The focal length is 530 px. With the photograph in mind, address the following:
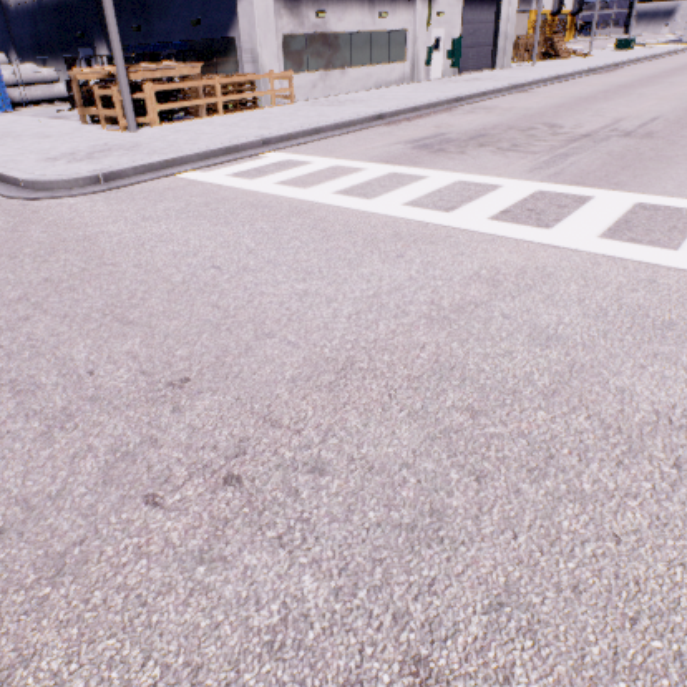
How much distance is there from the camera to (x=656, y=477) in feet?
10.3

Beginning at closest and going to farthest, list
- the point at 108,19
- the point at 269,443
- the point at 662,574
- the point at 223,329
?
1. the point at 662,574
2. the point at 269,443
3. the point at 223,329
4. the point at 108,19

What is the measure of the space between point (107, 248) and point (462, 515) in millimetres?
5840

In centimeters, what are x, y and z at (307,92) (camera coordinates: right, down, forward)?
(-155, -1071, 2192)

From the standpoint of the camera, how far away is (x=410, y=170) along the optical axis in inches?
401

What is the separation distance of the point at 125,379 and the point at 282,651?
8.31 ft

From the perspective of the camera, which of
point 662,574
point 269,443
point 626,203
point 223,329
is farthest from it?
point 626,203

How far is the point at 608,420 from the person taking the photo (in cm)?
358

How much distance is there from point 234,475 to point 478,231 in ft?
16.3

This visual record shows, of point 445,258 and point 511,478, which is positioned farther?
point 445,258

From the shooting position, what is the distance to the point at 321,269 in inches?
234

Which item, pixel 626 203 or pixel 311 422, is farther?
pixel 626 203

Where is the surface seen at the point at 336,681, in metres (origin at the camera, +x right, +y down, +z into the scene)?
(-0.04, 1.34, 2.21)

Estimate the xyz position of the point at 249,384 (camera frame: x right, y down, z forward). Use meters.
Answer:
(-0.72, 0.30, 4.02)

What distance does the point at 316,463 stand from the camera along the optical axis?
327 centimetres

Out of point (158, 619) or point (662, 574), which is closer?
point (158, 619)

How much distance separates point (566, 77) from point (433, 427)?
29.3 m

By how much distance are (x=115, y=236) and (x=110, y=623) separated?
597 cm

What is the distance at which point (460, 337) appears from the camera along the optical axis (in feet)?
14.9

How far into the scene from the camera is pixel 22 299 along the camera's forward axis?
547cm

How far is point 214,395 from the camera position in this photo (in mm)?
3897

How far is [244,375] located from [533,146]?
1016 cm

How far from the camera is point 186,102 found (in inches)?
636
